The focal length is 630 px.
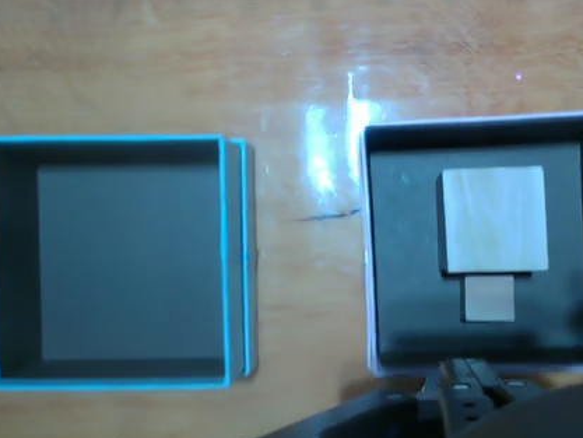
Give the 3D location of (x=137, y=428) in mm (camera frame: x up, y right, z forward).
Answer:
(-145, -105, 449)

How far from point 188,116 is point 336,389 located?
214 mm

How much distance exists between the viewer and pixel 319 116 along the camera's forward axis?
43.6cm

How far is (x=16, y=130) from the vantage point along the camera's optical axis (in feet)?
1.517

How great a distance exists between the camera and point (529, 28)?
418 millimetres

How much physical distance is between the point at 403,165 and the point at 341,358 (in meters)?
0.139

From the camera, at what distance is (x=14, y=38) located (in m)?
0.463

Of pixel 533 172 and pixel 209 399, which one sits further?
pixel 209 399

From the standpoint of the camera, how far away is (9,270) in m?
0.415

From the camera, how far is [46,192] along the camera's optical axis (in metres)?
0.452

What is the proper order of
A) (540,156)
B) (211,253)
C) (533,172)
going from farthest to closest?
1. (211,253)
2. (540,156)
3. (533,172)

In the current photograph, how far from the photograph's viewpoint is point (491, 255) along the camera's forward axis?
35.4 centimetres

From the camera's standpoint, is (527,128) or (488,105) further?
(488,105)

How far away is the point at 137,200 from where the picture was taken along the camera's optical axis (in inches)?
17.54

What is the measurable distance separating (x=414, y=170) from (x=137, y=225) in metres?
0.192

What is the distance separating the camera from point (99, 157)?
1.420 feet

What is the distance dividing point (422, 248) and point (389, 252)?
23 millimetres

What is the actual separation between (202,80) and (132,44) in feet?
0.178

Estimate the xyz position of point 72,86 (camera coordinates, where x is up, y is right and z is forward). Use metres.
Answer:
(0.091, -0.150, 0.458)

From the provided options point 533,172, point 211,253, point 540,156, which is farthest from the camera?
point 211,253

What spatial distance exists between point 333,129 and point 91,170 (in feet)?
0.548

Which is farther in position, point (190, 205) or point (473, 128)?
point (190, 205)

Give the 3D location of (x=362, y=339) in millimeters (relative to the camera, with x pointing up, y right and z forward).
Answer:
(-83, 49, 431)
